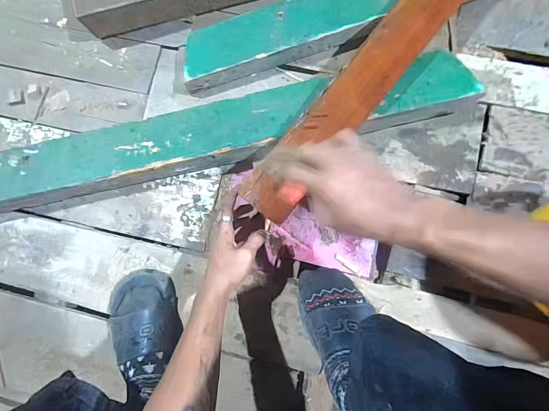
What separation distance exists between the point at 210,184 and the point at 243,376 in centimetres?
35.7

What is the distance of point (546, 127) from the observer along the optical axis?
2.121 ft

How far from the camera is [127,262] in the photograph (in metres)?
0.591

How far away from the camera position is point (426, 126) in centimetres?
63.0

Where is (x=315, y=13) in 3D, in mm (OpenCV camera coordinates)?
(72, -351, 581)

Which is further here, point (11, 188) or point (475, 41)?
point (475, 41)

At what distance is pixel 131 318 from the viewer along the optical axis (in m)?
0.533

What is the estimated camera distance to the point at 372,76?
0.514 metres

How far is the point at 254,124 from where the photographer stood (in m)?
0.555

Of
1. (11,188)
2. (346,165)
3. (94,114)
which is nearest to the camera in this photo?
(346,165)

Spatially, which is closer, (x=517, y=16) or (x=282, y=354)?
(x=282, y=354)

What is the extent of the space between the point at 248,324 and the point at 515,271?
43.7cm

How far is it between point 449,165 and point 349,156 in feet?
1.245

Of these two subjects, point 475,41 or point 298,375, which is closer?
point 298,375

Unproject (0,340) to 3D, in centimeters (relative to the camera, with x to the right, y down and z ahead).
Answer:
(-52.4, 25.7, 57.0)

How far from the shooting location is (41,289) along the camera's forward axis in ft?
1.899

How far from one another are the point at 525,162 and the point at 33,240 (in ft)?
3.094

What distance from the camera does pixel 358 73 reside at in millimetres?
512

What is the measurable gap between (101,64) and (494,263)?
71.7cm

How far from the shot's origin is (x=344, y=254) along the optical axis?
0.612m

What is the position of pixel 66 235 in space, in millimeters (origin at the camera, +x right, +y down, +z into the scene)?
(-405, 59, 586)

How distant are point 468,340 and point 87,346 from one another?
2.266ft

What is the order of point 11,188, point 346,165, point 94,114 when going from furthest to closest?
1. point 94,114
2. point 11,188
3. point 346,165
